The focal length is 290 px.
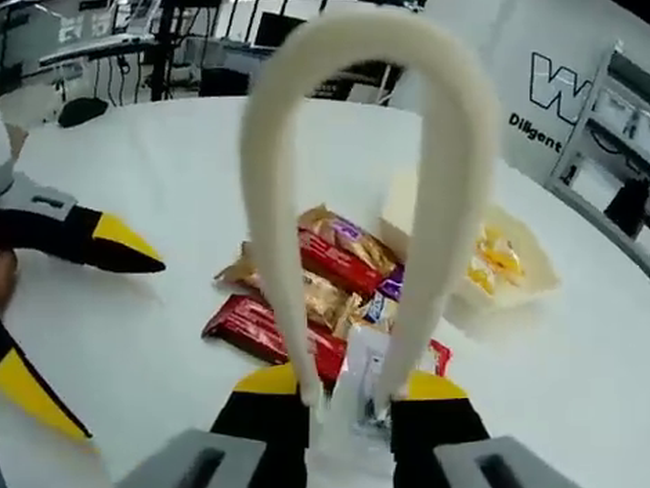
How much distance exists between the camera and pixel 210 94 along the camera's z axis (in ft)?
7.23

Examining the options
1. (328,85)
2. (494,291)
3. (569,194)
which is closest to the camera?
(494,291)

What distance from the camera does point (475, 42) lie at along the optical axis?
171.6 cm

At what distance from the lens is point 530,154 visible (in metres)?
1.95

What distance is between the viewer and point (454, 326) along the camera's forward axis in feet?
0.65

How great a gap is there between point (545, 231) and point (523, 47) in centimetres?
237.4

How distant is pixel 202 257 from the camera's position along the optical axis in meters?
0.19

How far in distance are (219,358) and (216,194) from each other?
0.16 metres

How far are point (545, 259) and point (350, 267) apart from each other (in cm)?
23.0

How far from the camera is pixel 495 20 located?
1.51 m

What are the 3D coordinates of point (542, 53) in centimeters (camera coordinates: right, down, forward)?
(178.4, -159.8, 151.9)

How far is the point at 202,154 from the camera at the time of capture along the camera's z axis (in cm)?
31.3

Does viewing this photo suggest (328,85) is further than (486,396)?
Yes

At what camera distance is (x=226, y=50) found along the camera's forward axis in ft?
7.47

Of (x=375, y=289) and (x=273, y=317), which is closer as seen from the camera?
(x=273, y=317)

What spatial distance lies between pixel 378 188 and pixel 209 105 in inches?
14.68

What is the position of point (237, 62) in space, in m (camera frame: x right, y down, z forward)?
(-0.831, -1.636, 2.203)

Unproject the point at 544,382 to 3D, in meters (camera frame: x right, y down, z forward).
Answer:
(0.172, 0.113, 0.164)

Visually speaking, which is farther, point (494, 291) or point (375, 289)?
point (494, 291)

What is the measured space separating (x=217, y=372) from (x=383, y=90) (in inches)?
105.87

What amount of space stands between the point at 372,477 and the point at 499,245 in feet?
0.86

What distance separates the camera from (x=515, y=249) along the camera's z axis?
0.980 ft

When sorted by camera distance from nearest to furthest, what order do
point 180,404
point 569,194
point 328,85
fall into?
1. point 180,404
2. point 569,194
3. point 328,85
